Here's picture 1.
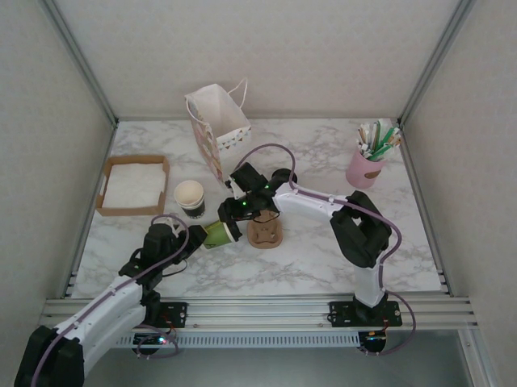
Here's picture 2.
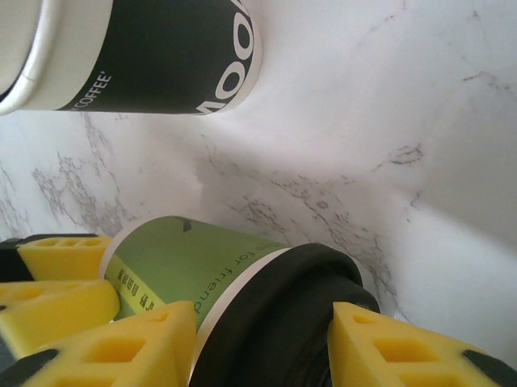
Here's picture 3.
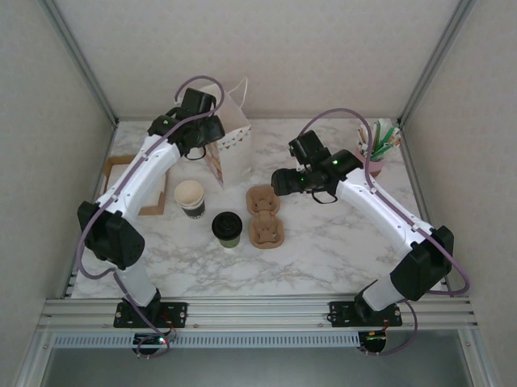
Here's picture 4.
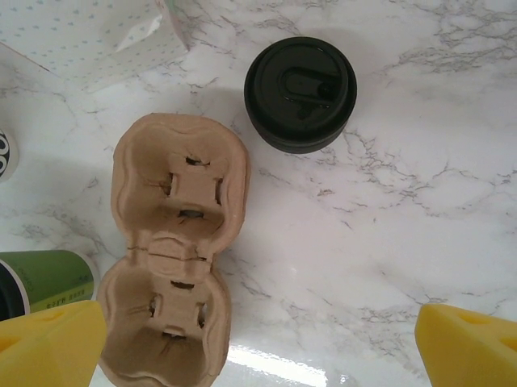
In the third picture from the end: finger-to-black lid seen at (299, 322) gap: 1.3 centimeters
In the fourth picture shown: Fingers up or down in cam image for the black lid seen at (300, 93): Up
